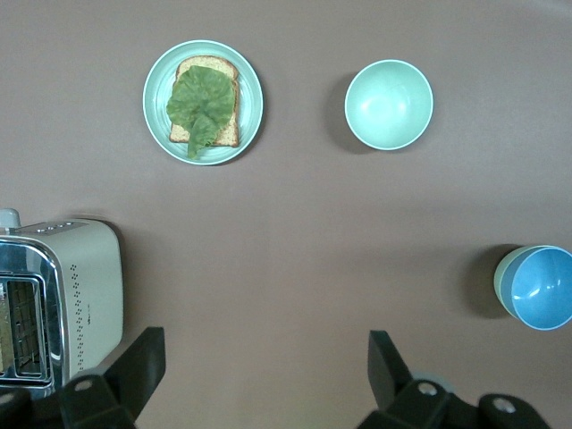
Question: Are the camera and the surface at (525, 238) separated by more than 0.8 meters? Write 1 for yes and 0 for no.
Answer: 0

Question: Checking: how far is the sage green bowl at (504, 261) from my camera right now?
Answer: 0.579 meters

